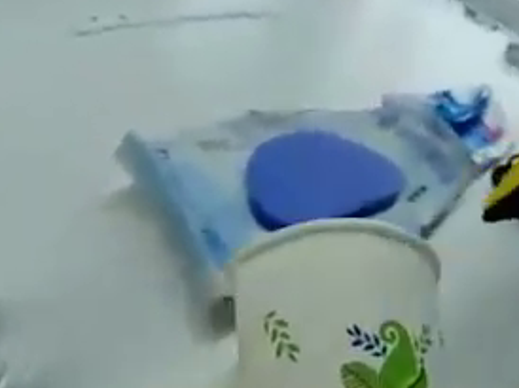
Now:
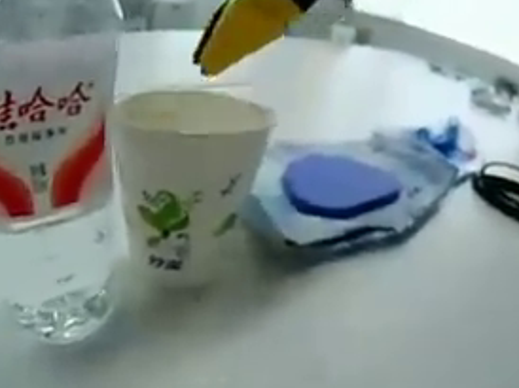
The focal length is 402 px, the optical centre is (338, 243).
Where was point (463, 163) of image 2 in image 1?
[485, 146]
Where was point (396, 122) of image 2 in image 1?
[416, 82]
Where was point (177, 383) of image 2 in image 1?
out of view
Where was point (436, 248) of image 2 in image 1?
hidden
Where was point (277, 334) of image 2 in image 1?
out of view
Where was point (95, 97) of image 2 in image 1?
out of view
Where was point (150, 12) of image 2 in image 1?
out of view
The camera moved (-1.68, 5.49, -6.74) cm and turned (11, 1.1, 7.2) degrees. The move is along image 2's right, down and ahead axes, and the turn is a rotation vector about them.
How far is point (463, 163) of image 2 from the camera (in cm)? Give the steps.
Match in image 1: (485, 146)
Lens distortion: too large to triangulate
Estimated depth: about 46.7 cm
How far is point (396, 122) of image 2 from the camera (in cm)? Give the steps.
Match in image 1: (416, 82)
Lens distortion: too large to triangulate
Estimated depth: about 55.6 cm
